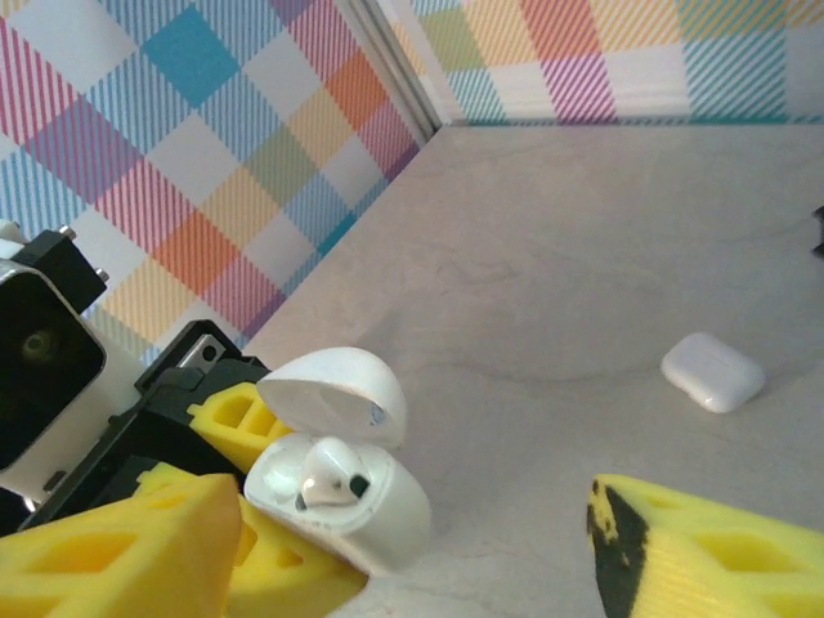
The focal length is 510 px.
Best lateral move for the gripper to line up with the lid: left.
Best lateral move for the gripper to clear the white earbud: right.
